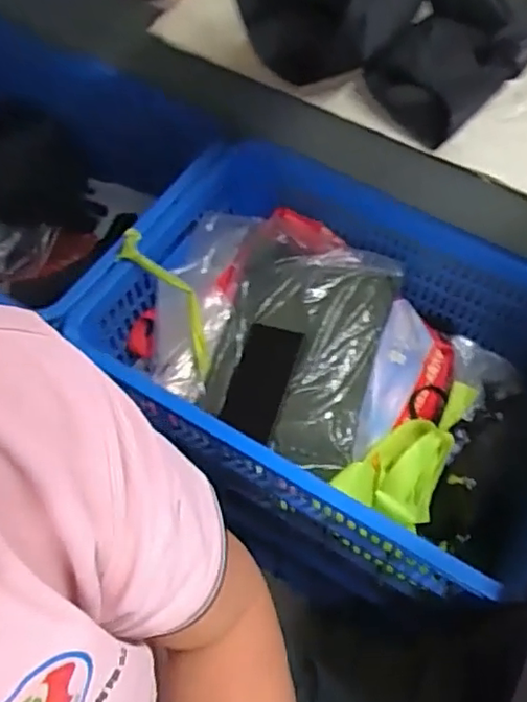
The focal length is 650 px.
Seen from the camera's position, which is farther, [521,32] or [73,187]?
[73,187]

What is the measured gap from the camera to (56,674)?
24.0cm

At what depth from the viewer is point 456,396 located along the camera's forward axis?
3.001 ft

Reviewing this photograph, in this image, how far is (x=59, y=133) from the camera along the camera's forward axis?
1.126m

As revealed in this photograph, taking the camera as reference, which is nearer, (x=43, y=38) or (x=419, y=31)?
(x=419, y=31)

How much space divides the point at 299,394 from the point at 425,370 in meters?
0.202

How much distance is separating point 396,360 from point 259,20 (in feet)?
1.534

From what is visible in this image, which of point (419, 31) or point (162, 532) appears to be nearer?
point (162, 532)

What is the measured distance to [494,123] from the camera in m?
0.731

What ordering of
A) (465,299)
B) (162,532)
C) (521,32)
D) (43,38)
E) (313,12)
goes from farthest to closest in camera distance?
(43,38) → (465,299) → (521,32) → (313,12) → (162,532)

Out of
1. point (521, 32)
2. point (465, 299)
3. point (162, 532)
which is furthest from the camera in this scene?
point (465, 299)

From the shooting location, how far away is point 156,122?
108.1cm

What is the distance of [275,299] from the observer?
89.5cm

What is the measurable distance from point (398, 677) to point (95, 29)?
111.6cm

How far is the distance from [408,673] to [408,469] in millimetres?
405

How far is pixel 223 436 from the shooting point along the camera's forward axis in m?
0.707

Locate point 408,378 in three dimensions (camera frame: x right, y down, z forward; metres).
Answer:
(0.210, 0.040, 0.922)

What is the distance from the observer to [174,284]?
2.851ft

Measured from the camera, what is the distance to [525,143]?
0.707 meters

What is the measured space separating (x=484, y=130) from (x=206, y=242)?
397mm

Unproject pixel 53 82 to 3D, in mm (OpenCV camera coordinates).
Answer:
(-331, -431, 1080)

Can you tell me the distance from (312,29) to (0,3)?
60.4cm

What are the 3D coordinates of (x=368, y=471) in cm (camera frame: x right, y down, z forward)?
(13.7, 15.5, 83.0)
